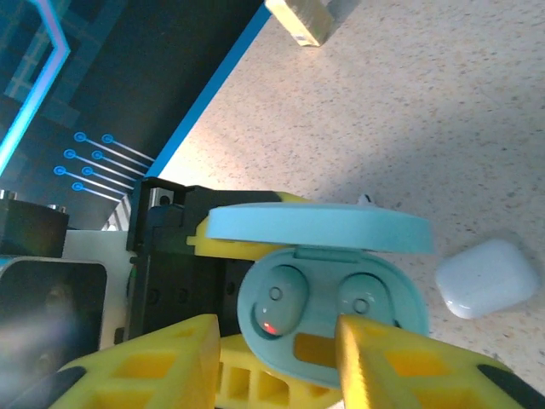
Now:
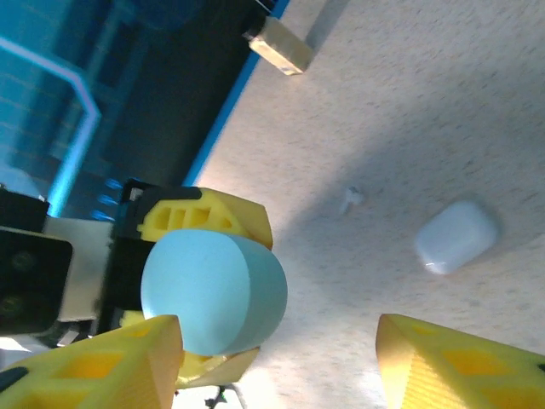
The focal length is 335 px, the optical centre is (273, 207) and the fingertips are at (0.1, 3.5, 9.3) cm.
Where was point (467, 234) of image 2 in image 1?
[504, 279]
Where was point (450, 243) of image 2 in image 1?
[481, 286]
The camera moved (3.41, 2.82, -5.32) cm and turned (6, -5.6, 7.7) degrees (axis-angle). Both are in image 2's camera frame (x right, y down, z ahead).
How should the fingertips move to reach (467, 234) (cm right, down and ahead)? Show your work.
In image 1: (504, 279)
Lens distortion: small
Corrected for the turn = (504, 279) rotated by (-6, 5.6, -7.7) degrees = (574, 286)
Shift in x = 574 − 467 = 107 px
Pixels from centre = 574 − 273 = 301 px
Depth = (focal length × move right − pixels from centre × move ahead) / shift = (335 × 3.41 − 301 × (-5.32)) / 107 = (1142.35 − (-1601.32)) / 107 = 2743.67 / 107 = 25.6 cm
Right of the camera ≈ 15.0 cm
Down from the camera ≈ 2.1 cm
Offset = (right, down, depth) − fingertips = (15.0, 2.1, 25.6) − (0.1, 3.5, 9.3) = (14.9, -1.4, 16.3) cm
Between the fingers? no
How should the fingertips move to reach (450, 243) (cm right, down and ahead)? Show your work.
In image 1: (481, 286)
Lens distortion: small
Corrected for the turn = (481, 286) rotated by (-6, 5.6, -7.7) degrees = (549, 297)
Shift in x = 549 − 450 = 99 px
Pixels from centre = 549 − 273 = 276 px
Depth = (focal length × move right − pixels from centre × move ahead) / shift = (335 × 3.41 − 276 × (-5.32)) / 99 = (1142.35 − (-1468.32)) / 99 = 2610.67 / 99 = 26.4 cm
Right of the camera = (x − centre x) × depth / focal length = (450 − 273) × 26.4 / 335 = 13.9 cm
Down from the camera = (y − centre y) × depth / focal length = (243 − 207) × 26.4 / 335 = 2.8 cm
Offset = (right, down, depth) − fingertips = (13.9, 2.8, 26.4) − (0.1, 3.5, 9.3) = (13.8, -0.7, 17.1) cm
Between the fingers? no
